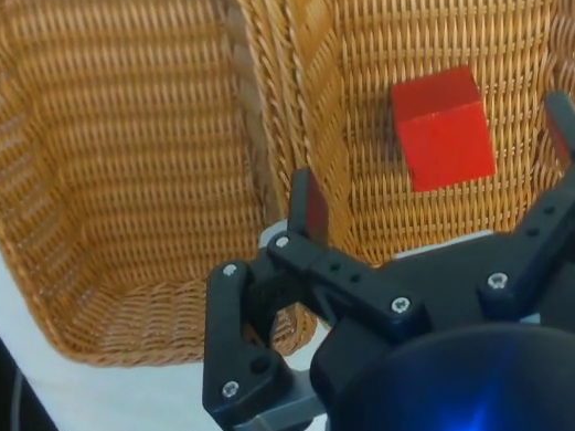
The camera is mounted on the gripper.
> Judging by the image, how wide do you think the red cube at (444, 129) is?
5 centimetres.
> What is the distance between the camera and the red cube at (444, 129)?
38 centimetres.
